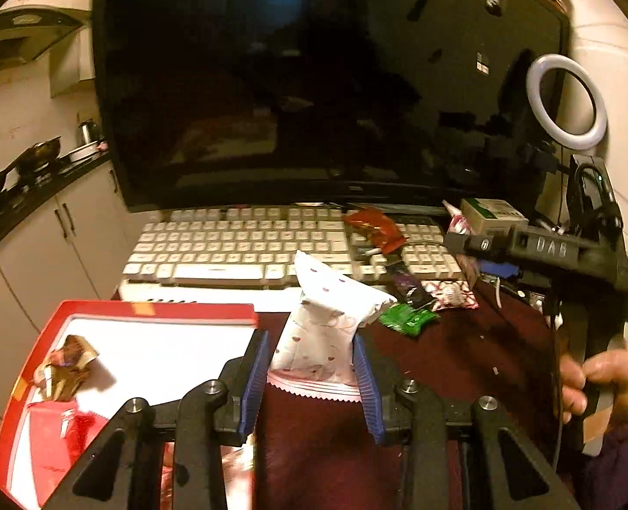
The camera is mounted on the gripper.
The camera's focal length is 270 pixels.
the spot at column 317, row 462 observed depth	15 cm
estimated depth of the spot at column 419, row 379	21 cm
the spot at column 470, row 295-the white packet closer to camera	the white packet
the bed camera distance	not visible
